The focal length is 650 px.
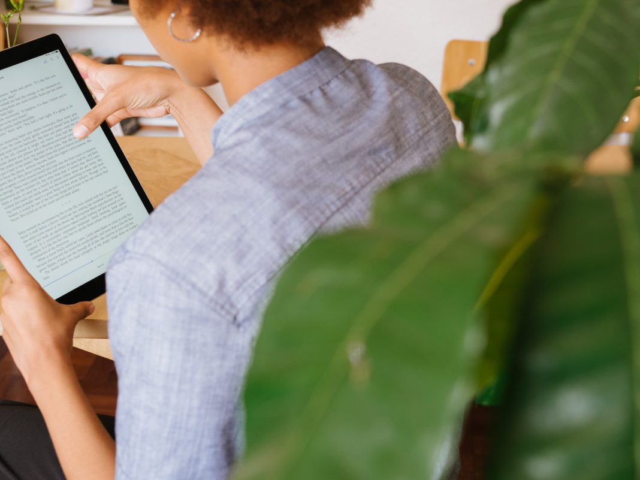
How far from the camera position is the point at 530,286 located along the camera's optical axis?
0.20m

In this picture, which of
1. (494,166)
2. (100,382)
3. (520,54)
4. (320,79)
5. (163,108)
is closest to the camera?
(494,166)

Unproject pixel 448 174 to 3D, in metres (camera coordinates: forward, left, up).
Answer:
(0.23, -0.05, 0.02)

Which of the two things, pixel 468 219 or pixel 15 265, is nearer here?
pixel 468 219

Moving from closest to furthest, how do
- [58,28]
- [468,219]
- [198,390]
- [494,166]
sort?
[468,219], [494,166], [198,390], [58,28]

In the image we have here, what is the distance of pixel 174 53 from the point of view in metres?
0.78

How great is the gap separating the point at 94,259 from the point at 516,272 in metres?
0.80

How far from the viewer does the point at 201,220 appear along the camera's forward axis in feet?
1.87

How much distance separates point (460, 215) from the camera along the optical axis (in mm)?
206

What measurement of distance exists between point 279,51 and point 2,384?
1.51 meters

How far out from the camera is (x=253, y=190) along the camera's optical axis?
59 centimetres

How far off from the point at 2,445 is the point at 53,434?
9.6 inches

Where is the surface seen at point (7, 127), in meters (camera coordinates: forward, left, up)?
(0.87, 0.42, 0.15)

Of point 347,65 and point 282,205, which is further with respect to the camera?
point 347,65

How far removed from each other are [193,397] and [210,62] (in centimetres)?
41

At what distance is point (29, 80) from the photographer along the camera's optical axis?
89 centimetres

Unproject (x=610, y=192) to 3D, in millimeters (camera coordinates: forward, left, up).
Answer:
(220, -98, 16)

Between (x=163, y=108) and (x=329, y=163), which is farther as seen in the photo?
(x=163, y=108)

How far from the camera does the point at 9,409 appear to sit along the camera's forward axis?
1040mm

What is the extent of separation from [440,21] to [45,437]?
2144 millimetres

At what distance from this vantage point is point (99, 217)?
0.93m

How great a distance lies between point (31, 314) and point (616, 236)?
77 cm

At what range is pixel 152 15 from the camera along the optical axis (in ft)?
2.48
